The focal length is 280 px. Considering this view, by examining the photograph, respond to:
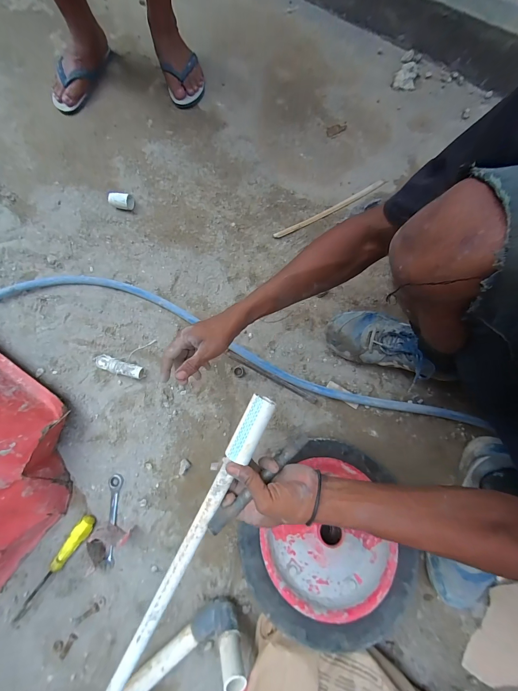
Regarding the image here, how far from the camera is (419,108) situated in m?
0.723

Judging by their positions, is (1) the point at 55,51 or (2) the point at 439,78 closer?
(2) the point at 439,78

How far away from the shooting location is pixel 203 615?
50.0 centimetres

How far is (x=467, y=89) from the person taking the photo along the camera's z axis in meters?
0.718

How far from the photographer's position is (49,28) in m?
0.829

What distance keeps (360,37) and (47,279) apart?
1023 mm

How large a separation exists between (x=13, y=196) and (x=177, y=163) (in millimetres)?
433

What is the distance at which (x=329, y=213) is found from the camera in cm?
67.9

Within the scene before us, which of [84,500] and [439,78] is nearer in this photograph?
[84,500]

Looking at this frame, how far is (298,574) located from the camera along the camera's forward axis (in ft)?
1.512

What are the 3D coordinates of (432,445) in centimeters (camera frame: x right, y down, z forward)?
(34.6, 20.0, 56.9)

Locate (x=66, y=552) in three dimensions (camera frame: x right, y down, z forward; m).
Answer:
(-0.364, 0.389, 0.537)

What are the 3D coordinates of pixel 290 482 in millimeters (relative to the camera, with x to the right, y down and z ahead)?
(37, 162, 337)

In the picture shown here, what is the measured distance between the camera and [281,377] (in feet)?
1.929

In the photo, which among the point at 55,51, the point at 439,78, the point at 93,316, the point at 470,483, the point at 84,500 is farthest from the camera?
the point at 55,51

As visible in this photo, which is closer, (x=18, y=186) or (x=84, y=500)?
(x=84, y=500)

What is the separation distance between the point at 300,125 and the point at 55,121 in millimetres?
660

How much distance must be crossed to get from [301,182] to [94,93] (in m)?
0.610

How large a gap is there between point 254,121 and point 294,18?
373mm

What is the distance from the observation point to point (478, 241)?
0.625ft

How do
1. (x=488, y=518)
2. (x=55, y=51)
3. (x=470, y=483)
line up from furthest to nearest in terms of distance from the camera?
(x=55, y=51) → (x=470, y=483) → (x=488, y=518)

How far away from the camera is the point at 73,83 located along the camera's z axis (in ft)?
2.427

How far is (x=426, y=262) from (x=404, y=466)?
48.3 centimetres
